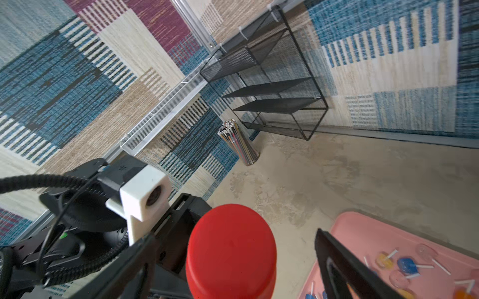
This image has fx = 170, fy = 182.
<question>Is the tool tip left of the pink tray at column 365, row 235?</question>
<answer>yes</answer>
<question>what in-plane offset gets the end effector aligned with the red lid in the wrist cam view
Use cm. Answer in a sentence.</question>
<answer>In the plane at right angles to the fingers, the tool must move to align with the red lid by 0.4 cm to the left and 2.1 cm down.</answer>
<question>How far in front of the tool tip does the pink tray sit along the gripper's pointing direction, ignoring sideways offset, in cm? Answer in a sentence.</question>
<answer>Looking down the gripper's axis, the fingertips are behind the pink tray by 16.8 cm.</answer>
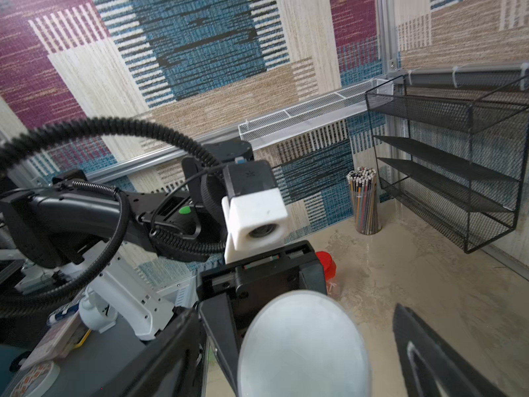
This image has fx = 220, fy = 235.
<question>what in-plane offset gets the end effector aligned with the round pale grey lid in the wrist cam view
Use cm. Answer in a sentence.</question>
<answer>In the plane at right angles to the fingers, the tool must move to align with the round pale grey lid by 0.1 cm to the right and 0.8 cm down.</answer>
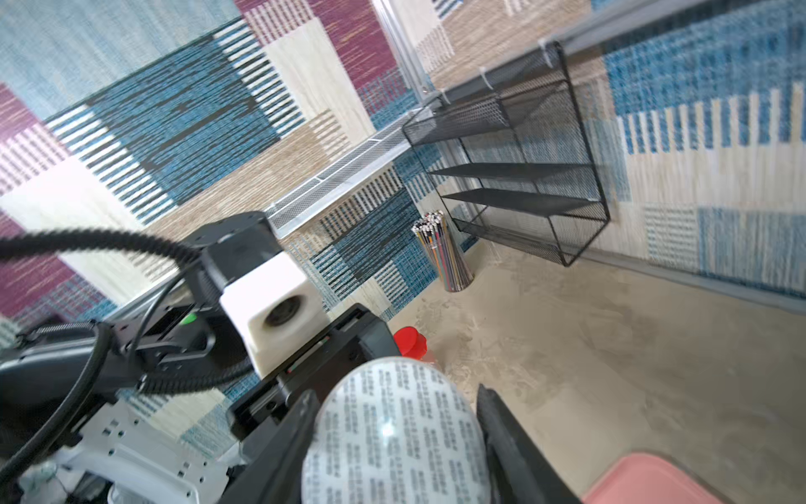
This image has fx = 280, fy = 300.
<question>what in-plane offset gets the end effector aligned with the pink tray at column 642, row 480 in the wrist cam view
Use cm. Answer in a sentence.</question>
<answer>In the plane at right angles to the fingers, the tool must move to align with the pink tray by 26.4 cm to the right and 25.9 cm down.</answer>
